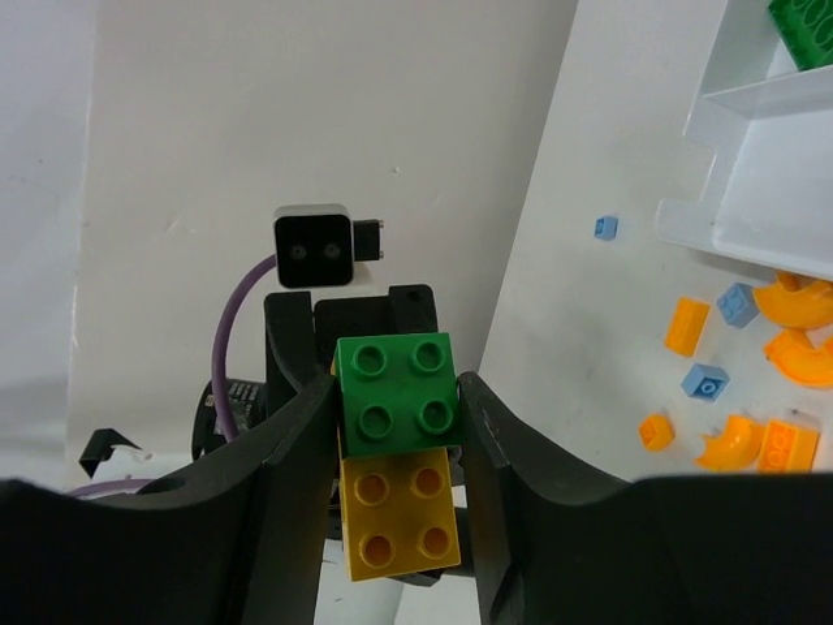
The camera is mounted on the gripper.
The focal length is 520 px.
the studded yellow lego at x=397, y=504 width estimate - 3 cm
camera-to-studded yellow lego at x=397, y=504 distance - 14 cm
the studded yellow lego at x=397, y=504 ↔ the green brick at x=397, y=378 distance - 3 cm
